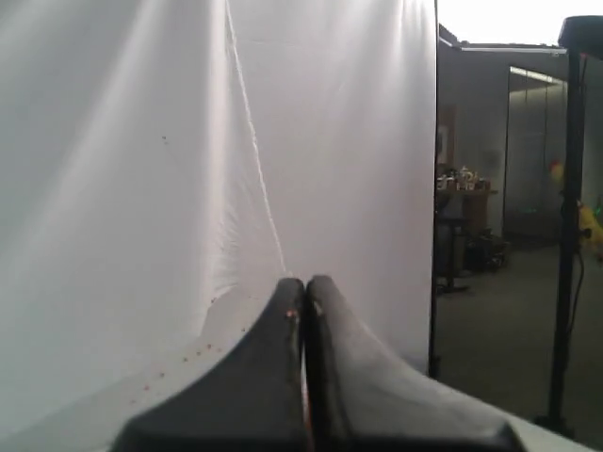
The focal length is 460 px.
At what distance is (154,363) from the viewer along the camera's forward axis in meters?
0.735

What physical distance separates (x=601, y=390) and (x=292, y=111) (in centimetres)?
266.8

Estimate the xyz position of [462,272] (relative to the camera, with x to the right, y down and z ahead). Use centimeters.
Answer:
(153.2, 63.7, 439.8)

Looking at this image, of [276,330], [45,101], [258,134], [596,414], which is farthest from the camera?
[596,414]

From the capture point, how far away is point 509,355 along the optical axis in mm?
2806

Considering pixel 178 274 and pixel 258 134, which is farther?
pixel 258 134

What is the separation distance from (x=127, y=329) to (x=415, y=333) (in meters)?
0.650

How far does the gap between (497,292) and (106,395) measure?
4.049m

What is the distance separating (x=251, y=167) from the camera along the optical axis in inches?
31.17

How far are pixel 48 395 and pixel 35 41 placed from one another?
17.51 inches

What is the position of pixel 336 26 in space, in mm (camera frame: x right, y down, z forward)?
(71, -343, 896)

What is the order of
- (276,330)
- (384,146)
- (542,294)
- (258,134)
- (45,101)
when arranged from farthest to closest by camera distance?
(542,294) > (384,146) > (258,134) > (45,101) > (276,330)

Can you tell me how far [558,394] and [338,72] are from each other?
1235 mm

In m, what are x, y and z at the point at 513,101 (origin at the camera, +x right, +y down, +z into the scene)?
(1.982, -0.963, 4.331)

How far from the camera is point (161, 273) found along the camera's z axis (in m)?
0.679

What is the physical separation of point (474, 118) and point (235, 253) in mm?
4089

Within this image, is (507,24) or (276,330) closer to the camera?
(276,330)

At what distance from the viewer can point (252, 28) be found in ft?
2.588

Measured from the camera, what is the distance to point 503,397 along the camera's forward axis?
2.281 metres

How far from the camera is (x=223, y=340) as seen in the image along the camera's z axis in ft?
2.686

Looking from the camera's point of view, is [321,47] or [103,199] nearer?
[103,199]

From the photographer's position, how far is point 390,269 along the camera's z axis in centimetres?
101.3

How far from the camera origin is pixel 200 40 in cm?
72.2
